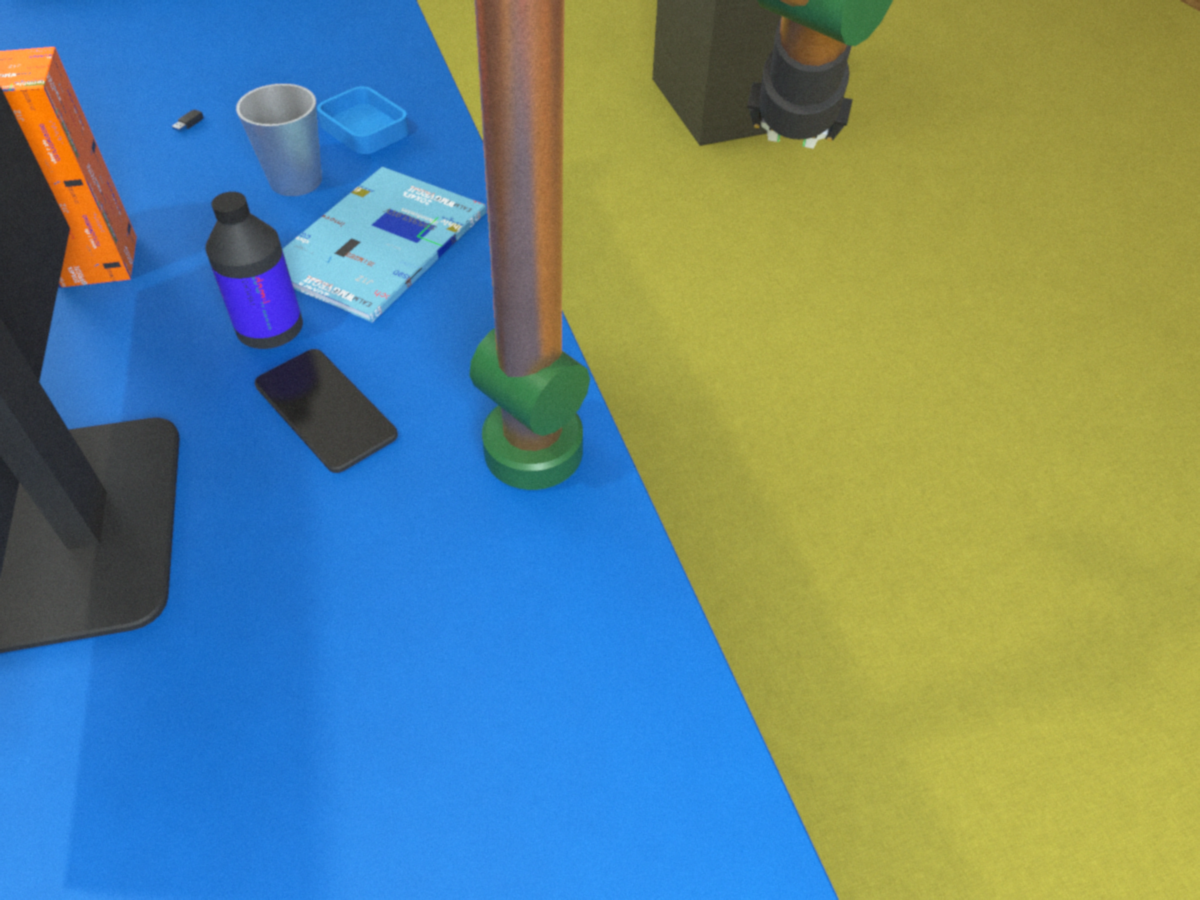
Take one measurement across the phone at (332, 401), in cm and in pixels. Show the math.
Real size ≈ 7.2 cm
Opposite edges: (297, 434), (353, 384)
Size in pixels = √((353 - 297)² + (434 - 384)²) = 75 px
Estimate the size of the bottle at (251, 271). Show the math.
Real size ≈ 15.6 cm
Opposite edges: (225, 193), (276, 346)
Size in pixels = √((276 - 225)² + (346 - 193)²) = 161 px
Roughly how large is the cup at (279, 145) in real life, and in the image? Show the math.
Real size ≈ 12.0 cm
Opposite edges: (274, 84), (283, 194)
Size in pixels = √((283 - 274)² + (194 - 84)²) = 110 px
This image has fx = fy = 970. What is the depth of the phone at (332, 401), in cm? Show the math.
Distance from the camera = focal length · real size / size in pixels = 970 · 7.2 / 75 = 93.1 cm
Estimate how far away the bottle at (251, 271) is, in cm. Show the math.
Distance from the camera = focal length · real size / size in pixels = 970 · 15.6 / 161 = 94.0 cm
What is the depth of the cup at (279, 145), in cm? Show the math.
Distance from the camera = focal length · real size / size in pixels = 970 · 12.0 / 110 = 105.8 cm
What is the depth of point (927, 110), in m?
2.902
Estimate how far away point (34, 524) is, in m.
0.810
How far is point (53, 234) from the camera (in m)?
0.876
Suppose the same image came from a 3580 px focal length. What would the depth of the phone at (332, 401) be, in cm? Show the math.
Distance from the camera = focal length · real size / size in pixels = 3580 · 7.2 / 75 = 343.7 cm
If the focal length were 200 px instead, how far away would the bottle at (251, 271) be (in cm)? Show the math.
Distance from the camera = focal length · real size / size in pixels = 200 · 15.6 / 161 = 19.4 cm
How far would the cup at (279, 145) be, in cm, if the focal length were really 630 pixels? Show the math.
Distance from the camera = focal length · real size / size in pixels = 630 · 12.0 / 110 = 68.7 cm
